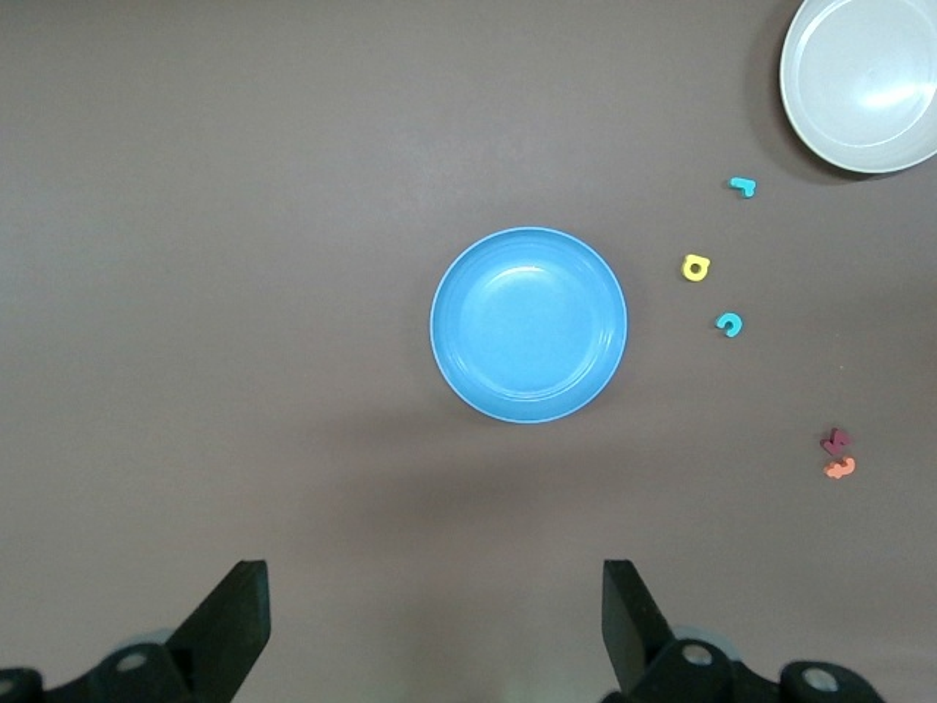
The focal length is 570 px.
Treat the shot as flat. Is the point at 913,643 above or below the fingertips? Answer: Below.
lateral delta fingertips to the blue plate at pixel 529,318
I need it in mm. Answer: Right by 67 mm.
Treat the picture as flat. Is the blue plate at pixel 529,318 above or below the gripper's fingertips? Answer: Above.
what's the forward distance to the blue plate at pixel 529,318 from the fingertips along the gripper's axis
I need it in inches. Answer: Roughly 16.8 in.
